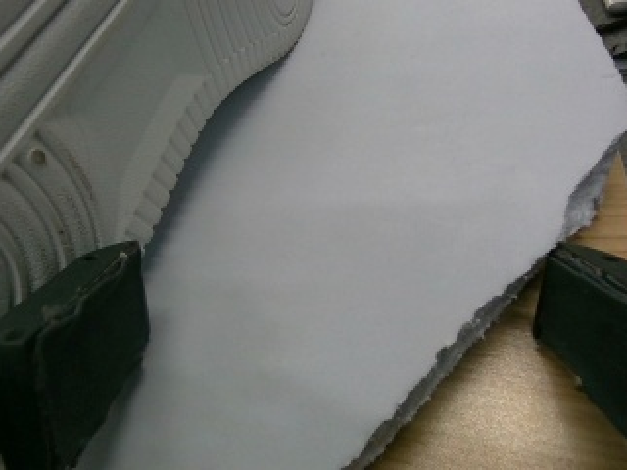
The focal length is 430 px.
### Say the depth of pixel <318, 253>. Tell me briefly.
Maybe 0.105 m.

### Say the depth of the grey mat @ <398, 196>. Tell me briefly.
Maybe 0.111 m.

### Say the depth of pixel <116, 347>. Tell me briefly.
Maybe 0.073 m.

